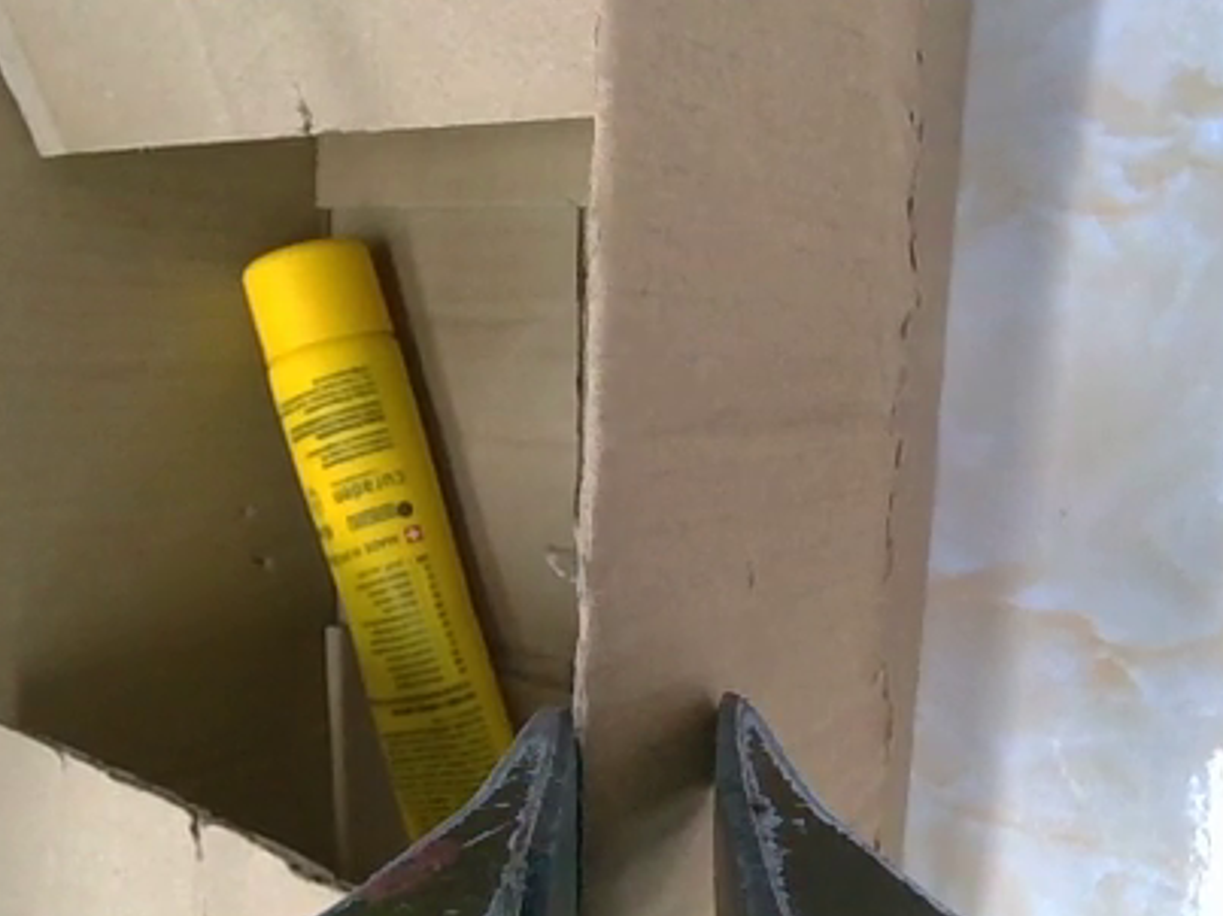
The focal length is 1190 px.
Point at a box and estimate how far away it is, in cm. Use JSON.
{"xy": [74, 559], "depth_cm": 24.9}
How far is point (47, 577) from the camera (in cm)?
24.4
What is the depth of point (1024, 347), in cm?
20.1
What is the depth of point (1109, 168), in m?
0.189
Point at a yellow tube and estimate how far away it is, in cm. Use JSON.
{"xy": [338, 377], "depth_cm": 25.3}
